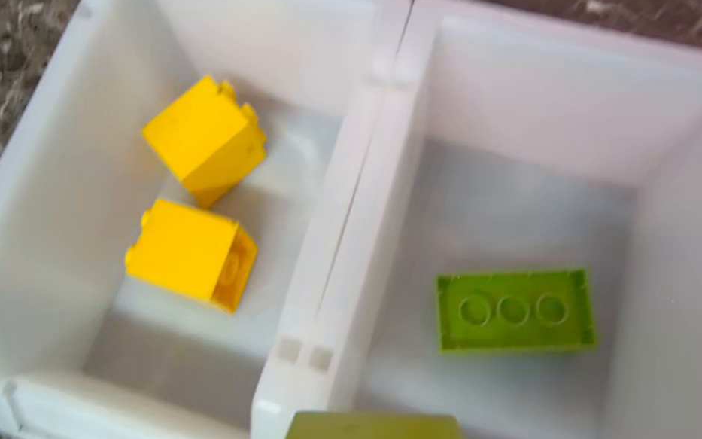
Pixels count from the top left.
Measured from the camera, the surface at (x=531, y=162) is 9.3in away.
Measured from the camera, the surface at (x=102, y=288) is 9.0in away.
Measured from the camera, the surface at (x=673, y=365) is 6.1in away.
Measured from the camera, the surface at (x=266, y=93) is 10.3in away.
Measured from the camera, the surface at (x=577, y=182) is 9.1in away.
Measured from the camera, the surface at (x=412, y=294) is 8.8in away.
